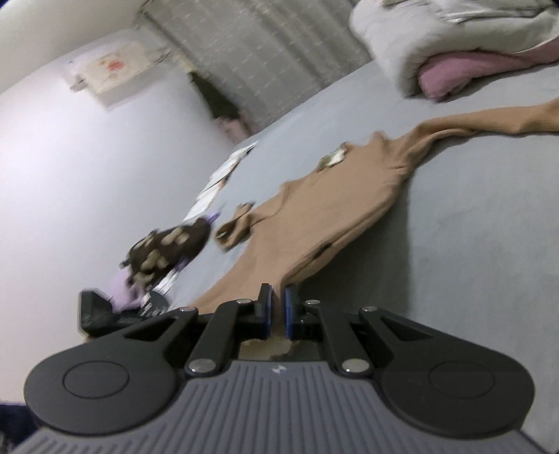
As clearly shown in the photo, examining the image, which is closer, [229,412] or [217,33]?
[229,412]

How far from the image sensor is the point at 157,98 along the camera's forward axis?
2.244 metres

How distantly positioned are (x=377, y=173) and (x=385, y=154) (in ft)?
0.161

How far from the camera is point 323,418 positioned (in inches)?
1.58

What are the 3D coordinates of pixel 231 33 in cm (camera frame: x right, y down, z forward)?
(-51.5, -203.6, 210.1)

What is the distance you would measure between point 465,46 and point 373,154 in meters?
0.293

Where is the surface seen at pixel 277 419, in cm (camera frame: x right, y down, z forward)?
(-0.1, 3.6, 4.1)

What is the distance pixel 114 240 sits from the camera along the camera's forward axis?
1.726 m

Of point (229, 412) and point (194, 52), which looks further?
point (194, 52)

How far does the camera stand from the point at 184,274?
0.770 metres

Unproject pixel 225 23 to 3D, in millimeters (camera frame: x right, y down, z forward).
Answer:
(-582, -2139, 2018)

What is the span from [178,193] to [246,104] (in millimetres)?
1322

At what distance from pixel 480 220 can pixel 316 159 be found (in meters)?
0.505

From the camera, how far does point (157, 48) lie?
7.573 ft

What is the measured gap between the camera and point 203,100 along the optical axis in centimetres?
256.8

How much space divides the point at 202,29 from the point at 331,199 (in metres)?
2.922

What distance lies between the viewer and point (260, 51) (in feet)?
7.115

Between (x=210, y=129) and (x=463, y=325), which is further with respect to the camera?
(x=210, y=129)

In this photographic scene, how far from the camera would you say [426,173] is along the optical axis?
1.041 ft

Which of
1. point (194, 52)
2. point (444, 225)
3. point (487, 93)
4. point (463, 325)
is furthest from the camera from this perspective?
point (194, 52)

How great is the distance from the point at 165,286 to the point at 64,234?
137.2 centimetres

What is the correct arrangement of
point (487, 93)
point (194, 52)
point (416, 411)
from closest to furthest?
point (416, 411) < point (487, 93) < point (194, 52)

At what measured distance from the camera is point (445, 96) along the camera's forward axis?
0.411m
